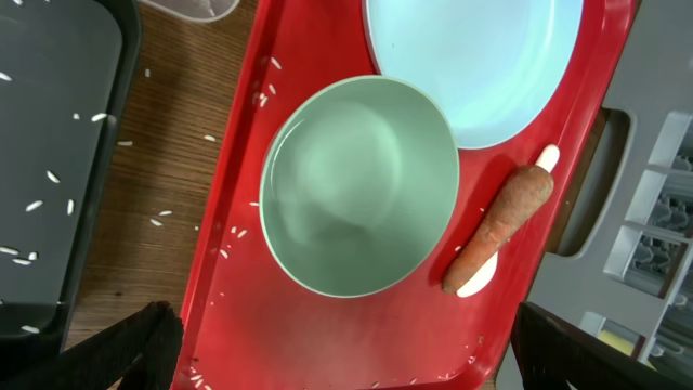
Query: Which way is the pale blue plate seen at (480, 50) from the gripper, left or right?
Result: Right.
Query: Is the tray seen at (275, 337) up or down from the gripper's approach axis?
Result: Down.
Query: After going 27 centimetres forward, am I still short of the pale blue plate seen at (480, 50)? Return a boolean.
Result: False
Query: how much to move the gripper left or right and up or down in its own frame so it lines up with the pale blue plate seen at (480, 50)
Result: Right 9.6 centimetres, up 5.6 centimetres.
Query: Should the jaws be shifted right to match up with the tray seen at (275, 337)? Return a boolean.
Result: False
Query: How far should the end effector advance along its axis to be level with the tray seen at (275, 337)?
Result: 10.1 centimetres.
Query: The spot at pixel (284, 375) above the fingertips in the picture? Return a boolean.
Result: False.
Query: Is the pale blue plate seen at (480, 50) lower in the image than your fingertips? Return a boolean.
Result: False.
